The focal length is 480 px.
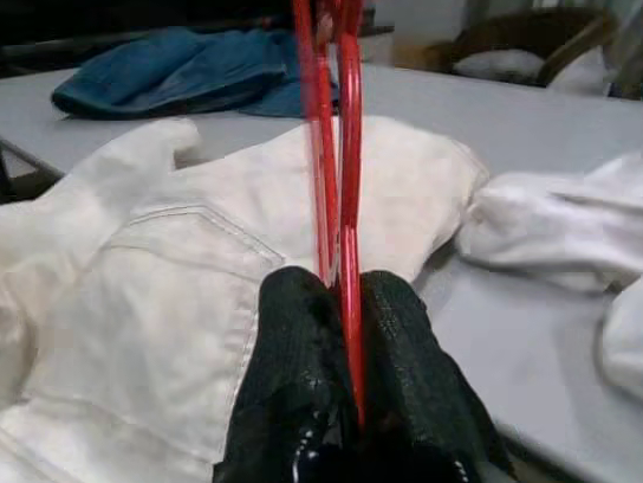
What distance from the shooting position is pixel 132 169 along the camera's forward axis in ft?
1.28

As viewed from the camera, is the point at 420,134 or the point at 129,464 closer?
the point at 129,464

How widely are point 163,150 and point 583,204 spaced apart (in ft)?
1.06

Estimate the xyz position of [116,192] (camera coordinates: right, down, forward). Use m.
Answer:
(-0.166, -0.039, 0.381)

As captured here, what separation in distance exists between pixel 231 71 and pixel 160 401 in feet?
1.77

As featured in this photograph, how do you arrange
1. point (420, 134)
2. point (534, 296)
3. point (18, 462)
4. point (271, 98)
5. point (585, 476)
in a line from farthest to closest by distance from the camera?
point (271, 98), point (420, 134), point (534, 296), point (18, 462), point (585, 476)

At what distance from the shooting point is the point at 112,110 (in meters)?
0.65

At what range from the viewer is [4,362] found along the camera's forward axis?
0.26 meters

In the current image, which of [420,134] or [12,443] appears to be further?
[420,134]

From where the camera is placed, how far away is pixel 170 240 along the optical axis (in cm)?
26.4

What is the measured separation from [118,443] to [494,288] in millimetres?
230

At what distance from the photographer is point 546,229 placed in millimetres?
303

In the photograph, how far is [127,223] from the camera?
0.29 meters

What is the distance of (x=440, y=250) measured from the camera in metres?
0.34

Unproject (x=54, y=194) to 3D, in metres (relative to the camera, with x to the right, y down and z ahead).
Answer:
(-0.220, -0.038, 0.386)

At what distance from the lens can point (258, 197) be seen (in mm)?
301

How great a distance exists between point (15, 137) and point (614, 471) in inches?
27.66

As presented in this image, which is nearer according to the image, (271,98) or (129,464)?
(129,464)

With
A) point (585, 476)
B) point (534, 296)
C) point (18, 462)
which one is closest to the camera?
point (585, 476)

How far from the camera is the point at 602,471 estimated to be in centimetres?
19.1

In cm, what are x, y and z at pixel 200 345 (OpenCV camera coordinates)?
(-5.8, 5.0, 22.6)

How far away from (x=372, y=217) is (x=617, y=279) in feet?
0.50
